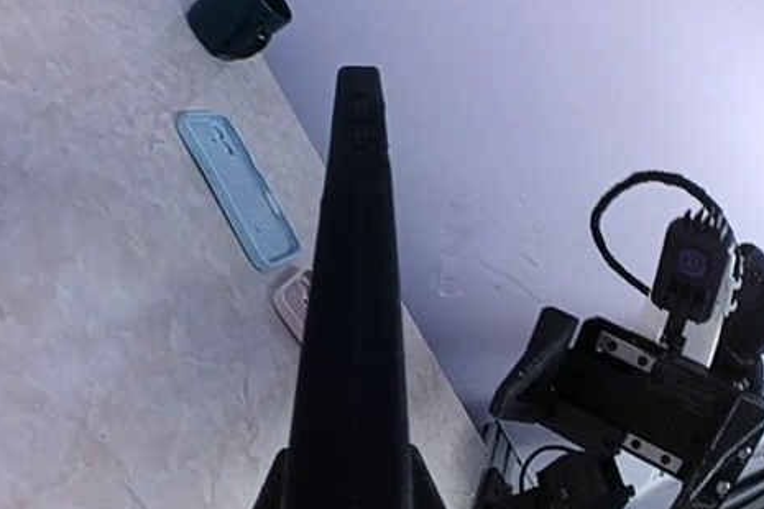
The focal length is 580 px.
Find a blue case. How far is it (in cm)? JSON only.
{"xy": [253, 212], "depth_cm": 50.2}
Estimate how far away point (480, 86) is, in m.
0.728
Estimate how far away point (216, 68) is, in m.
0.611
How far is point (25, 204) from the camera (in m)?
0.293
